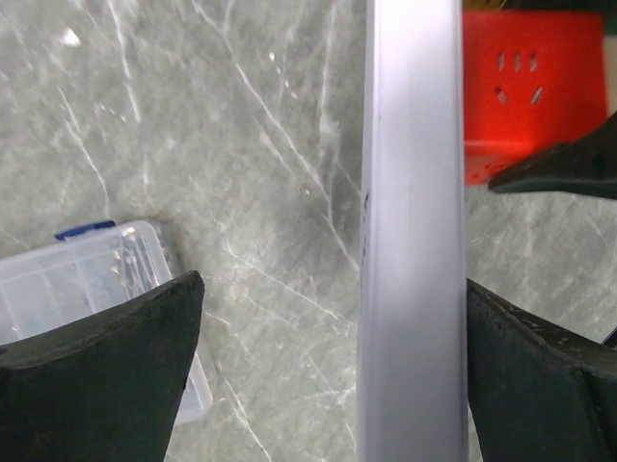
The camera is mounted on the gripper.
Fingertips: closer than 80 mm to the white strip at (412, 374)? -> Yes.
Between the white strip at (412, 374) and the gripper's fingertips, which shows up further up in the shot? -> The gripper's fingertips.
